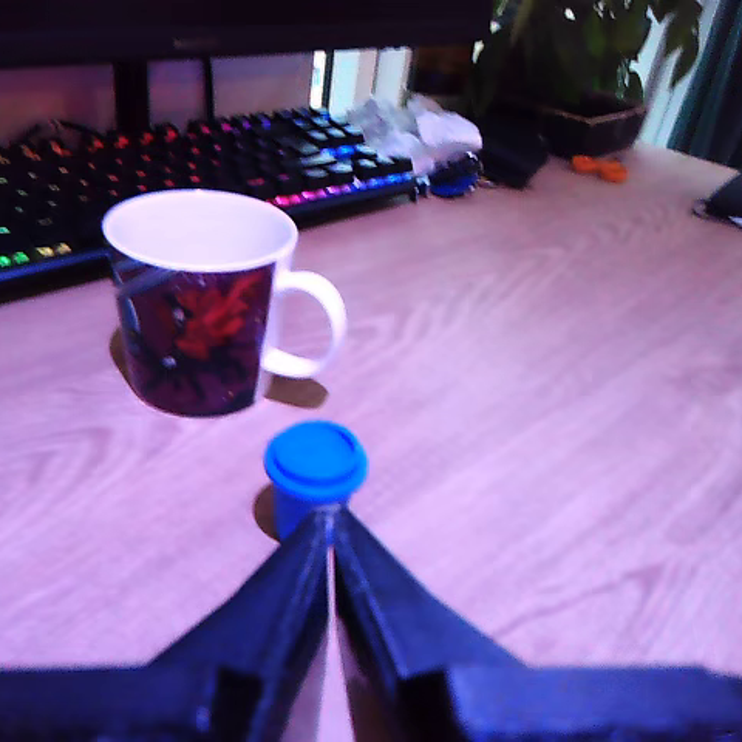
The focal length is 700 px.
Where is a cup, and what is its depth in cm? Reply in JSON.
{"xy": [206, 308], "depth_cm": 28.1}
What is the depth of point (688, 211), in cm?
60.1
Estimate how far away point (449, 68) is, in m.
0.688
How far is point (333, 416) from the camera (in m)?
0.330
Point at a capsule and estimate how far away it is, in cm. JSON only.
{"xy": [317, 466], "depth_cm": 24.1}
